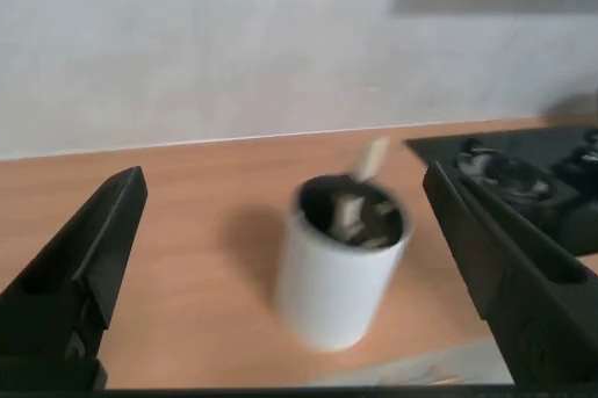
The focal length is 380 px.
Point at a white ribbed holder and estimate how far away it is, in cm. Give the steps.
Pixel: (336, 275)
Opposite edges: (286, 239), (386, 285)
Span in the image = √((386 − 286)² + (285 − 239)²) = 110 px
Actual span ≈ 13.1 cm
Distance from the camera = focal length × actual span / span in the image = 380 × 13.1 / 110 = 45.3 cm
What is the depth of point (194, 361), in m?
0.495
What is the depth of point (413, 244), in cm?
70.2
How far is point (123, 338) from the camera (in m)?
0.511
